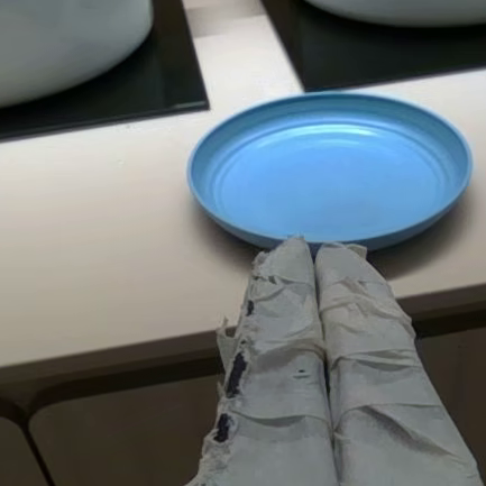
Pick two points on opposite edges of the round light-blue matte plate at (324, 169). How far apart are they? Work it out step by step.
Physical size ~ 19.8 cm
Endpoints: (189, 167), (470, 173)
Apparent size = sqrt((470 - 189)**2 + (173 - 167)**2) = 281 px
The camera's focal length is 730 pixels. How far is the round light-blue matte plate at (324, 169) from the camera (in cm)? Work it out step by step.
Distance from the camera = focal length * physical size / apparent size = 730 * 19.8 / 281 = 51.4 cm
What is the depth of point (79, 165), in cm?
58.6
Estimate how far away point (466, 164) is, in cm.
49.8
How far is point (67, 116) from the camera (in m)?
0.647
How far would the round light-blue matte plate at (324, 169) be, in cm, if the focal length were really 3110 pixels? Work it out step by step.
Distance from the camera = focal length * physical size / apparent size = 3110 * 19.8 / 281 = 219.1 cm
